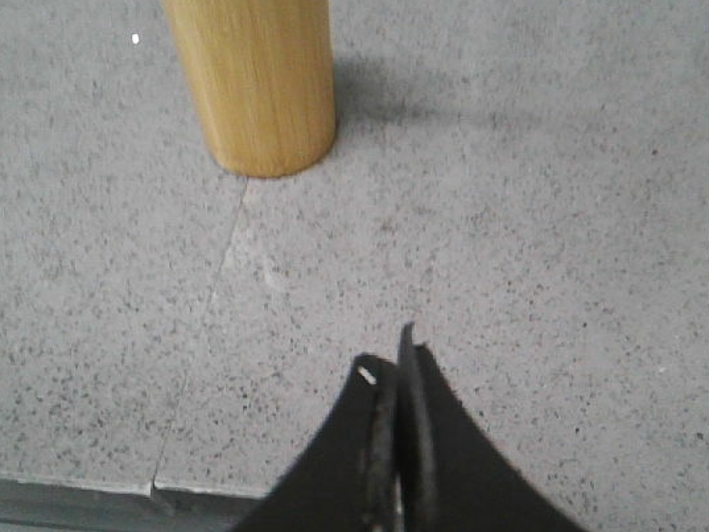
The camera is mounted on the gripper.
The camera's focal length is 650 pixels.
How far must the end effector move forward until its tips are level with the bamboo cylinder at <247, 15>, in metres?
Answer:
0.209 m more.
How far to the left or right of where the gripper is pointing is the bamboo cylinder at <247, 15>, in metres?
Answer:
Maybe 0.065 m left.
